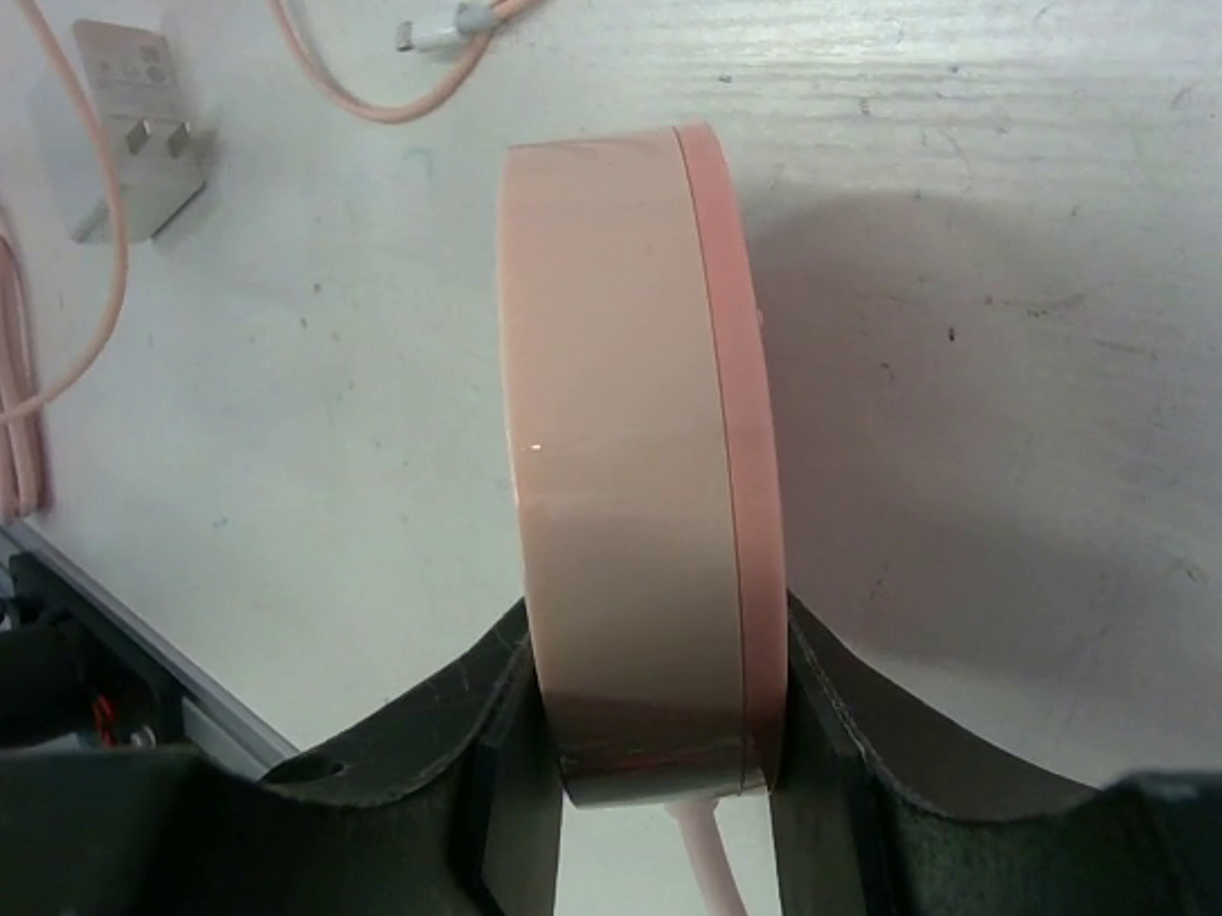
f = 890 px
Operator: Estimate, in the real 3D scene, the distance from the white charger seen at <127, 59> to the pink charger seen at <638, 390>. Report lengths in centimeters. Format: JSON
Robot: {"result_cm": 29.3}
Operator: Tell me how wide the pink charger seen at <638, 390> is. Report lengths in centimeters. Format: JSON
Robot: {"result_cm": 2.7}
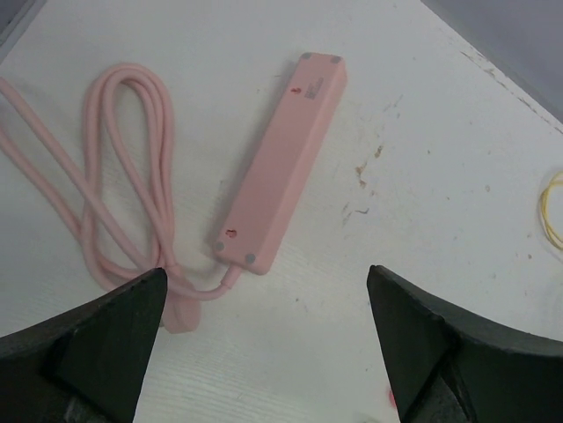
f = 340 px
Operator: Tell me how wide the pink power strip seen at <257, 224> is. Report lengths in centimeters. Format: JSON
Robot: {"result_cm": 4.7}
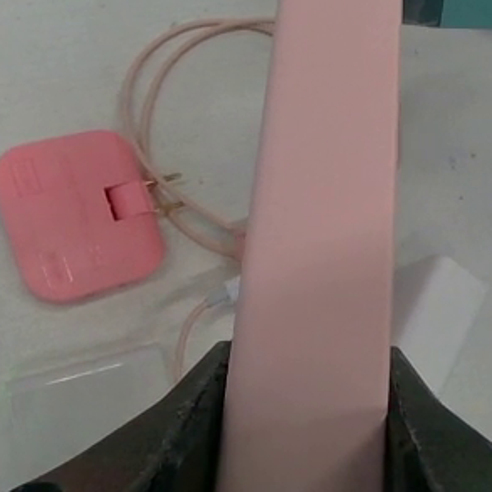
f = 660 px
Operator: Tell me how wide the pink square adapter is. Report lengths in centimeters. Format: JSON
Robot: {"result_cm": 5.5}
